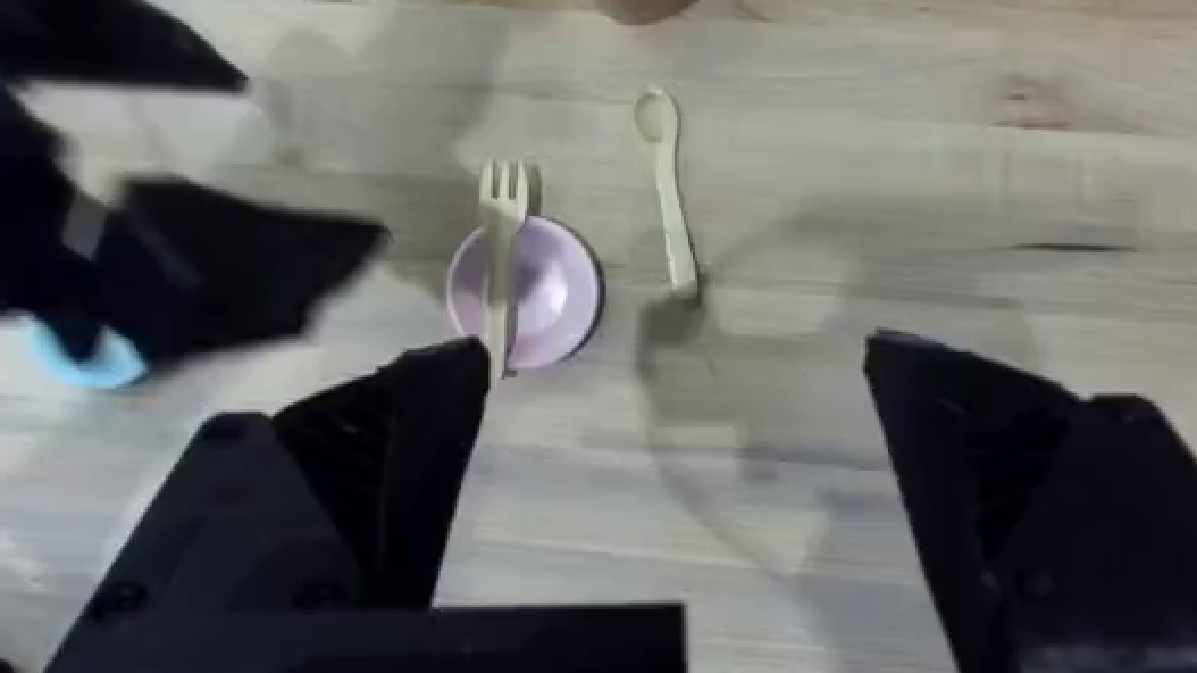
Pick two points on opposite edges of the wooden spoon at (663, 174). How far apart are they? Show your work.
Physical size ~ 10.9 cm
Endpoints: (653, 87), (679, 297)
Size in pixels = sqrt((679 - 653)**2 + (297 - 87)**2) = 212 px
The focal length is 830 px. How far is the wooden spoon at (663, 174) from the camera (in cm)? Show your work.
Depth = focal length * physical size / size in pixels = 830 * 10.9 / 212 = 42.7 cm
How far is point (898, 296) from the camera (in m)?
0.42
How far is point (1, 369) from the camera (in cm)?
46.4
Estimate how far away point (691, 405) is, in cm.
43.5
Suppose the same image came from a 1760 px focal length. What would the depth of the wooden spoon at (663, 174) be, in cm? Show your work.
Depth = focal length * physical size / size in pixels = 1760 * 10.9 / 212 = 90.5 cm
